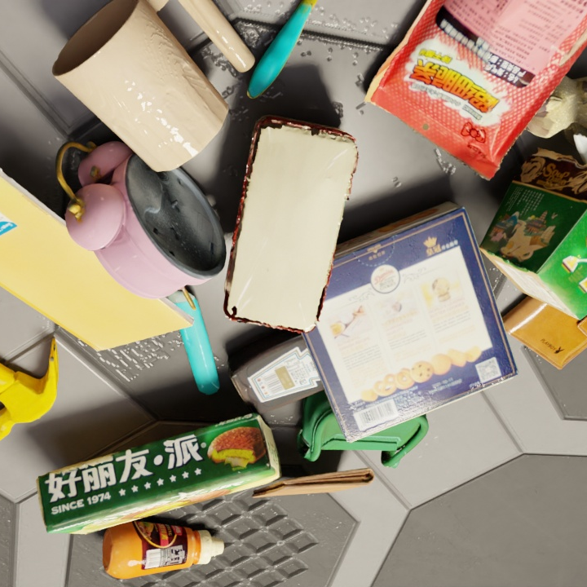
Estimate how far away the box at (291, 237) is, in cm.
61.5
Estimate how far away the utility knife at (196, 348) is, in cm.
75.6
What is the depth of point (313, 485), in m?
0.855
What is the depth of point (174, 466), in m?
0.768
